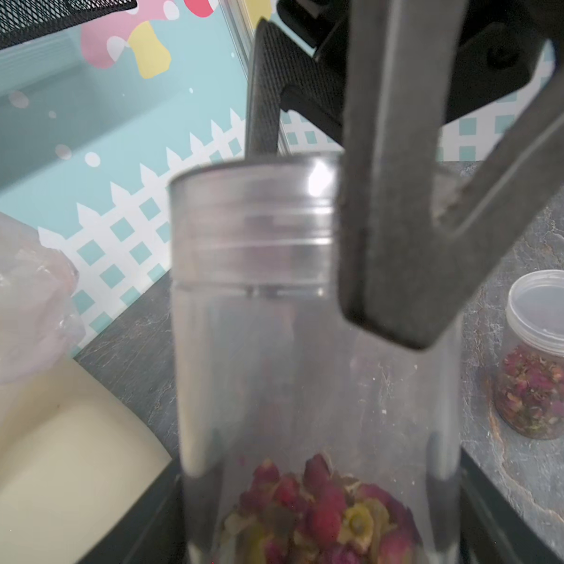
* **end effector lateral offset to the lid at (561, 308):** right: 144 millimeters
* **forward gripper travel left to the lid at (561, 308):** 99 millimeters
